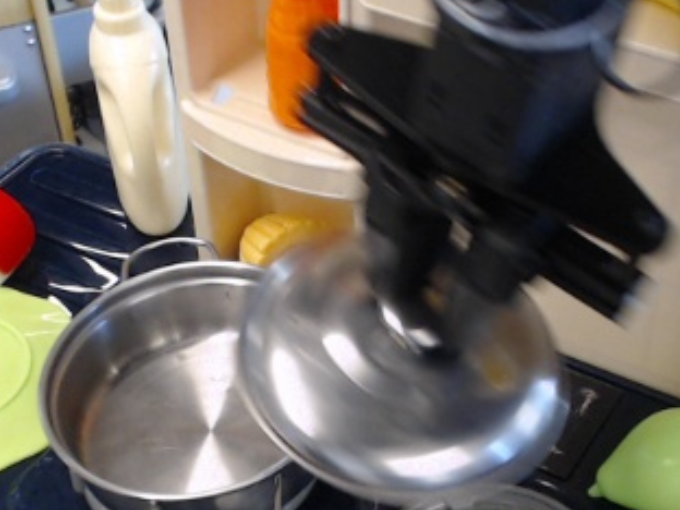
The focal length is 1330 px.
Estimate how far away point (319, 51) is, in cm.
31.9
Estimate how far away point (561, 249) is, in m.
0.319
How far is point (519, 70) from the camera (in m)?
0.278
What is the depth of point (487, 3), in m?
0.268
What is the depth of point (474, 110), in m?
0.293
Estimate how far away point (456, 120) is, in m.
0.299
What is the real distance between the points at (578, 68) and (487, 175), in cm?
3.1
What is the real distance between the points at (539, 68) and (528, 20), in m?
0.013
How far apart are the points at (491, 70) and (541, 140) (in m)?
0.027
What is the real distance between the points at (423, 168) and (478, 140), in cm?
3.1
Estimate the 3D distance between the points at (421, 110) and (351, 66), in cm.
2.6
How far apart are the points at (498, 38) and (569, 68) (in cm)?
3.1
